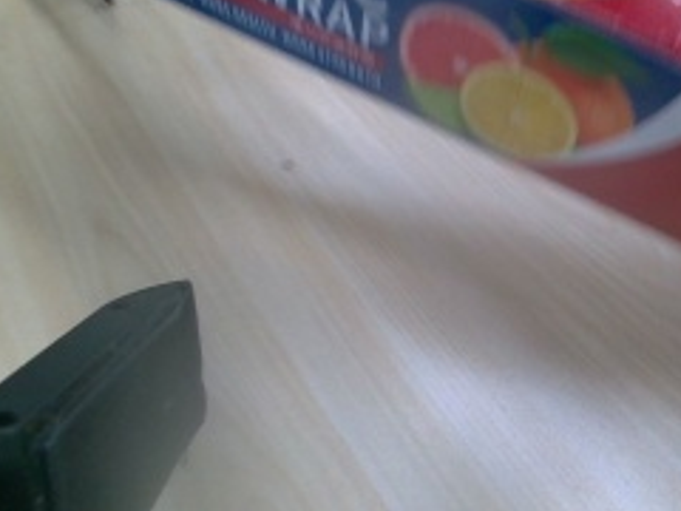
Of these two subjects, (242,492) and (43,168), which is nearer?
(242,492)

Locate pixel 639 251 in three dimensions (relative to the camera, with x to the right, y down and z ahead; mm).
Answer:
(113, -2, 220)

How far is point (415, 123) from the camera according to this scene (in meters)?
0.271

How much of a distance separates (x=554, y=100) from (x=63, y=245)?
0.684 feet

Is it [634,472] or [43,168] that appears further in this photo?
[43,168]

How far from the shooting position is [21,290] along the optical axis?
0.265 m

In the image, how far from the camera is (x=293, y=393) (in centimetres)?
22.1

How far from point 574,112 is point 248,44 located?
0.673 ft

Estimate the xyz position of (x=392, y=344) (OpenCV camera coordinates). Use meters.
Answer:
(0.020, 0.032, 0.222)

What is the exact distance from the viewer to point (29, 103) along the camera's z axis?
32.0cm

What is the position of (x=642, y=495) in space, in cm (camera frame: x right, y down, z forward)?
(9.4, 7.5, 18.0)

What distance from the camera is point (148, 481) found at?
0.266 ft

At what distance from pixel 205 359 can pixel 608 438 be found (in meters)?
0.144

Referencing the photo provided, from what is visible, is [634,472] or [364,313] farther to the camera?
[364,313]

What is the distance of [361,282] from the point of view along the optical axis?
0.237 m

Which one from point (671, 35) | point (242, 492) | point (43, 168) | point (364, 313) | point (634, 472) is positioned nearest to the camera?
point (671, 35)

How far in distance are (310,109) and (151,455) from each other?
0.737 ft

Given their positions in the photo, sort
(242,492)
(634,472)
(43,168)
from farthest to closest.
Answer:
(43,168), (242,492), (634,472)

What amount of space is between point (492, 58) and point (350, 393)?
0.121 m

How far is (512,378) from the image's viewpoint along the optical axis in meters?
0.207

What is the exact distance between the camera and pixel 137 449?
7.8 centimetres

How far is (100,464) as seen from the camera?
0.071 m

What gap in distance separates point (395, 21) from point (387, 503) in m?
0.145
